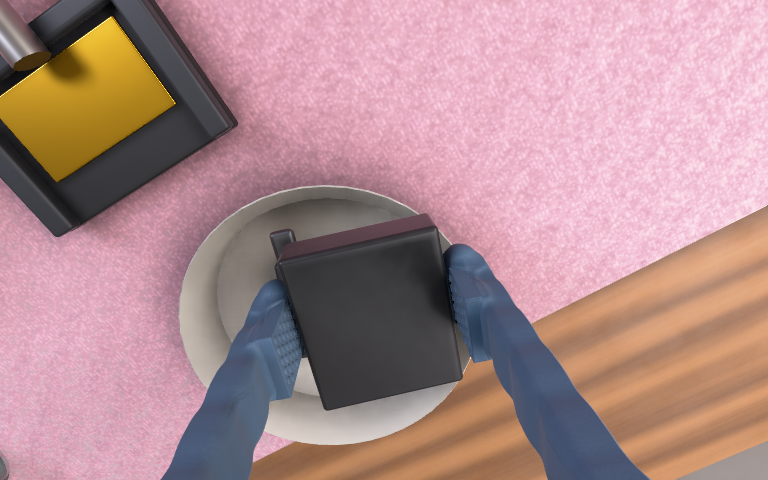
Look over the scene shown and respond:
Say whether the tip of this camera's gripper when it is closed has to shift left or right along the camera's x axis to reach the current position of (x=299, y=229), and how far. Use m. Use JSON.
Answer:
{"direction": "left", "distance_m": 0.043}

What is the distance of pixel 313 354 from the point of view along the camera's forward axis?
0.539 feet

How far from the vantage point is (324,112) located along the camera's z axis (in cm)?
21.6

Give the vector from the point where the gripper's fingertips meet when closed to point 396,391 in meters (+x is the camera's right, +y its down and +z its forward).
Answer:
(0.010, 0.038, -0.001)

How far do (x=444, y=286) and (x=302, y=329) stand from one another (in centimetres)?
5.7

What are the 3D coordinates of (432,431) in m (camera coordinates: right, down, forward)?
(0.035, 0.139, 0.304)

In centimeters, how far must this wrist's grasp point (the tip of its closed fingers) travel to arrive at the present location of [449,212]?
8.5

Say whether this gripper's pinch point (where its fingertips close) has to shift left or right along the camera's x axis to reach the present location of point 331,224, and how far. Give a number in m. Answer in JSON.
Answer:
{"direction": "left", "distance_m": 0.025}

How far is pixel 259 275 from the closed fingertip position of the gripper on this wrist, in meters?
0.10

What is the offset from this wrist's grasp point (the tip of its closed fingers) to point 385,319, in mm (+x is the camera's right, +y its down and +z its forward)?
(5, 6, -13)

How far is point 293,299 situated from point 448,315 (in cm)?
6.0

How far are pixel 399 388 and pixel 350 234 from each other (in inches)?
2.65

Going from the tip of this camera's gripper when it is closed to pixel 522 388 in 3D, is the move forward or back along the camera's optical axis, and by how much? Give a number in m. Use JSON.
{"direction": "back", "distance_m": 0.074}

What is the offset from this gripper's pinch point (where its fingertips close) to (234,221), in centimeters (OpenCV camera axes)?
(-6.7, -3.3, 2.6)

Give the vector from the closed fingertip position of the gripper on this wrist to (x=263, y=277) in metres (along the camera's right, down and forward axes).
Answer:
(-0.065, -0.003, 0.069)

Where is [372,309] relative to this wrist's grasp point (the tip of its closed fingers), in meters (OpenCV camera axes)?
(0.000, 0.002, -0.015)

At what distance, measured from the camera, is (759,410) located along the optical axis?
310 millimetres

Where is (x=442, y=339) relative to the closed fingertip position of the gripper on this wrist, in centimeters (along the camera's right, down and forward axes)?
(2.8, 1.5, -0.8)

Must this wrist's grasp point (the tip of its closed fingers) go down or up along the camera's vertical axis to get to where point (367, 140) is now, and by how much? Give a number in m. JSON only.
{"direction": "up", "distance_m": 0.077}

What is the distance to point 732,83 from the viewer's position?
0.22 m
